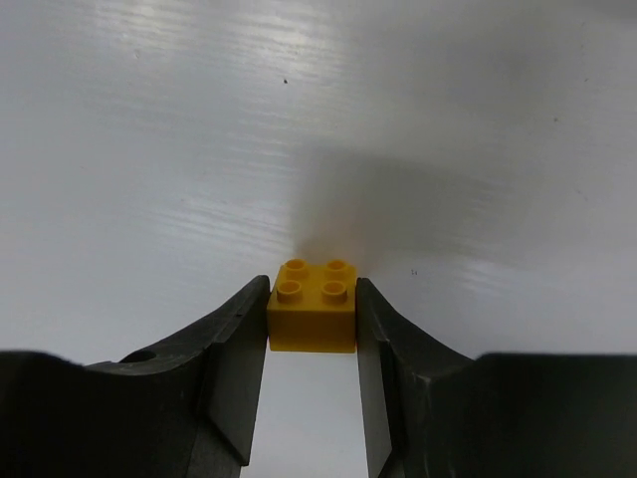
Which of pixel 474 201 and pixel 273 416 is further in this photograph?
pixel 273 416

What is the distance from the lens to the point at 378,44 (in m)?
0.14

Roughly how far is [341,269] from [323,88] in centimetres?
6.8

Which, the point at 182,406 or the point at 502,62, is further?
the point at 502,62

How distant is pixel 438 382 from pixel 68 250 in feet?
0.65

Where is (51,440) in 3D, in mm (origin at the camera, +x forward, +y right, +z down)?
(36, -26, 19)

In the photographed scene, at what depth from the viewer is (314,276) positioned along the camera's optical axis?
15.1cm

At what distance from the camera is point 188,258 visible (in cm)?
18.1

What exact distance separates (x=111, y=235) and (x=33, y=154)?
0.151 feet

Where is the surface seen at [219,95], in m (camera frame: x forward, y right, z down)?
(0.150, -0.041, -0.054)

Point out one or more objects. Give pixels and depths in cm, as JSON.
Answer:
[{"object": "yellow brick", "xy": [313, 319], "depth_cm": 13.3}, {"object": "table", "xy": [198, 120], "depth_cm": 15.4}]

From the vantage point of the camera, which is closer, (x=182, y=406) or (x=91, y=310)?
(x=182, y=406)

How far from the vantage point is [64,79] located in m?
0.15

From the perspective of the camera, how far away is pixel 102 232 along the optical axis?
0.588ft

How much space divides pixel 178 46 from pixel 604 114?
15.8 centimetres

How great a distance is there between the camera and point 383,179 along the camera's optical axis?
0.16 m

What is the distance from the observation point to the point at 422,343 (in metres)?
0.09

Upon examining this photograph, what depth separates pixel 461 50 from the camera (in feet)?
0.45
